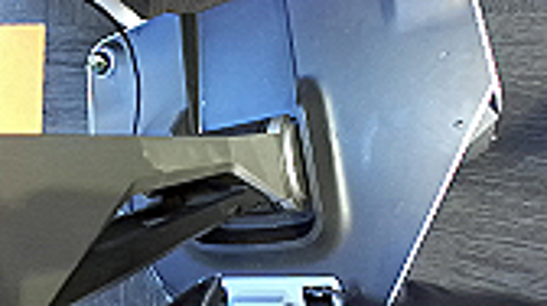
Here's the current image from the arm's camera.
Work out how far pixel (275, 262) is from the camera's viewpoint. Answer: The depth of pixel (275, 262) is 41.6 cm.
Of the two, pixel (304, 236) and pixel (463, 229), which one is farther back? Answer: Between pixel (304, 236) and pixel (463, 229), the object deeper in the scene is pixel (463, 229).
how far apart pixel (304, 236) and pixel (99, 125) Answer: Going straight from pixel (304, 236) to pixel (99, 125) covers 44.8 cm.
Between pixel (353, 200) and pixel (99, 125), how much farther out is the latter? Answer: The offset in depth of pixel (99, 125) relative to pixel (353, 200) is 17.1 cm.
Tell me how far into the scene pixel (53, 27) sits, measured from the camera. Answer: The image puts pixel (53, 27) at a depth of 97.7 cm.
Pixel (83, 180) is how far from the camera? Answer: Pixel (83, 180) appears at a camera distance of 12.8 cm.
